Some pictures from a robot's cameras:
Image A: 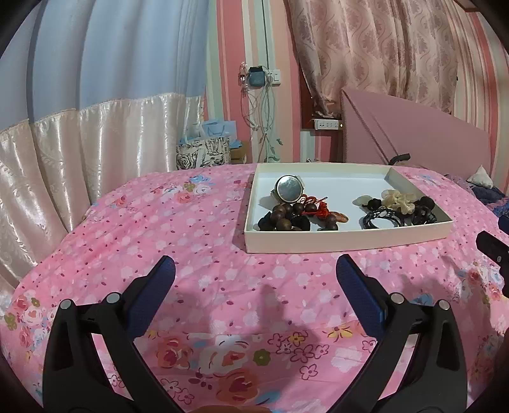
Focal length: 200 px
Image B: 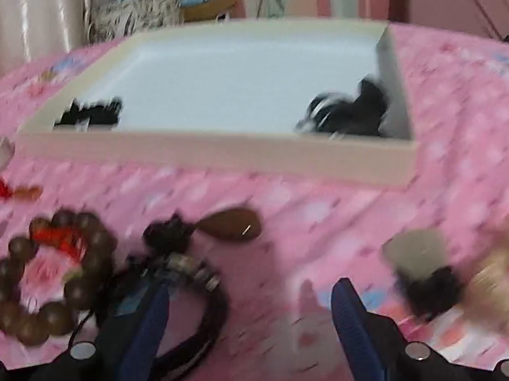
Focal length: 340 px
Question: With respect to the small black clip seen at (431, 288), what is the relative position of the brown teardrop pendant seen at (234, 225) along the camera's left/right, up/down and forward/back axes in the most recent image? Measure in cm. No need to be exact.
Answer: left by 9 centimeters, then up by 3 centimeters, then forward by 5 centimeters

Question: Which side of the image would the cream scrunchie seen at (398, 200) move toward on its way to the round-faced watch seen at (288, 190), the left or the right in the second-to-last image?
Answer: left

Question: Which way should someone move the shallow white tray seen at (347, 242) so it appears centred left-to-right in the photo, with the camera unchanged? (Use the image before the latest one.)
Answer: left

